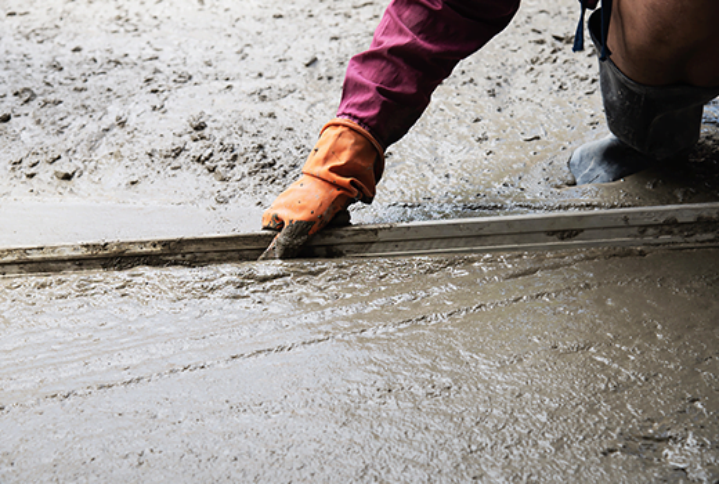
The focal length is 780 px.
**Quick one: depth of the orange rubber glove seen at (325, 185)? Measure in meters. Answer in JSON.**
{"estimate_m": 1.239}

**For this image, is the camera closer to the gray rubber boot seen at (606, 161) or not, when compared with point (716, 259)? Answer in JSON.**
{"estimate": false}

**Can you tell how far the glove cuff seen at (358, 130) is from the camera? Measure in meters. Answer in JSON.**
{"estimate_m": 1.242}

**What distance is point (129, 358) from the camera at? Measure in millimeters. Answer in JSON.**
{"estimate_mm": 1043}

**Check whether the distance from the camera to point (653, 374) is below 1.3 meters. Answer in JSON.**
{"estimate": true}

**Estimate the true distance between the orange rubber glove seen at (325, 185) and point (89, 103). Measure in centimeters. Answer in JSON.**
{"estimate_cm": 81.2}

